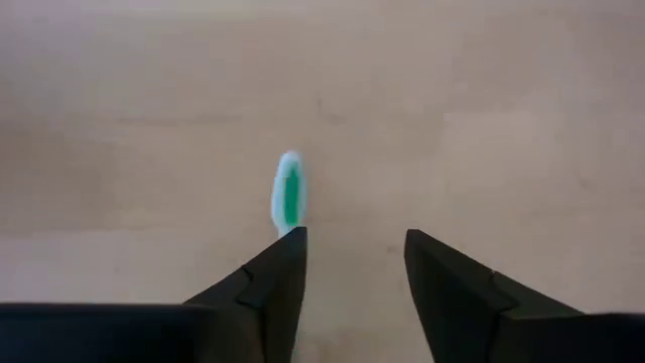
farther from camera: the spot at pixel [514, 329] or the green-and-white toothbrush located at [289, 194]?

the green-and-white toothbrush located at [289, 194]

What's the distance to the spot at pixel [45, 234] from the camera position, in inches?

5.4 in

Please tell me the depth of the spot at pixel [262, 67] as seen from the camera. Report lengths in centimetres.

14.6 cm

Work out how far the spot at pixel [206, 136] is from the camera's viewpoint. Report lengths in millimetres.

143 mm

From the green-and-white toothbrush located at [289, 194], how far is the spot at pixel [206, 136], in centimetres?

4.5 cm

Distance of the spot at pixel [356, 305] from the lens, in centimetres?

14.4 cm

